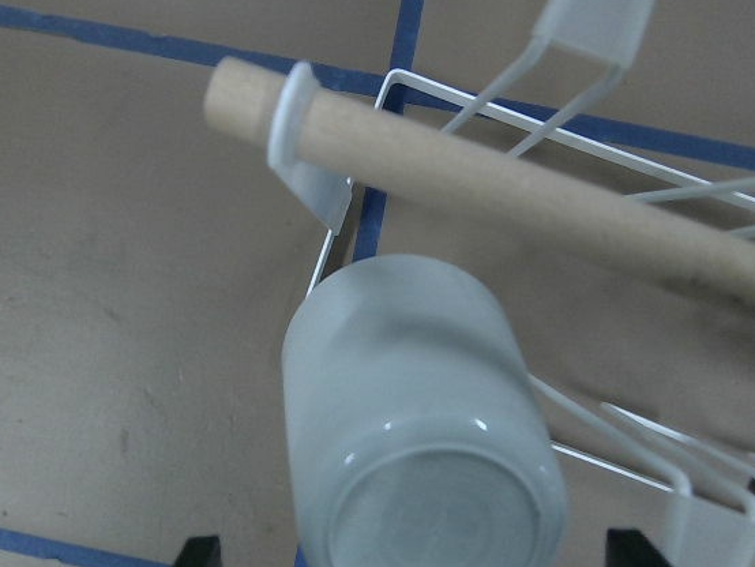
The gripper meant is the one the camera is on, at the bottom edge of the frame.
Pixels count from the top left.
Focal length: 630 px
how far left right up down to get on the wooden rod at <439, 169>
Right 2 mm / up 89 mm.
